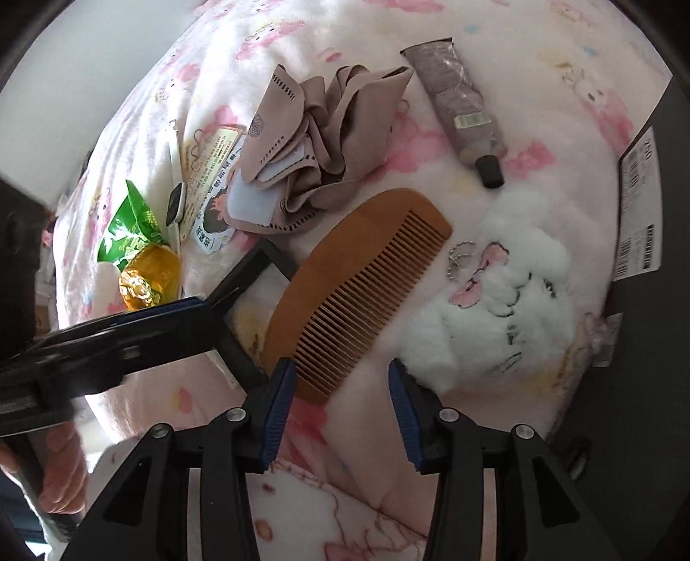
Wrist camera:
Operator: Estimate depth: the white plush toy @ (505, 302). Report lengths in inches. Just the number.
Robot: 3.4
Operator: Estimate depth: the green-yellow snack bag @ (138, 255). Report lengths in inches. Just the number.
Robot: 6.6
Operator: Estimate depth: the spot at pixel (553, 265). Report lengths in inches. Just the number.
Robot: 3.1
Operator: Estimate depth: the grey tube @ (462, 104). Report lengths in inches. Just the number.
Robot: 4.5
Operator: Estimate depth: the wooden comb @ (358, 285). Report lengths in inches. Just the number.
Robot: 4.8
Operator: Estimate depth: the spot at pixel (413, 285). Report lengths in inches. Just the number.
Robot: 4.8
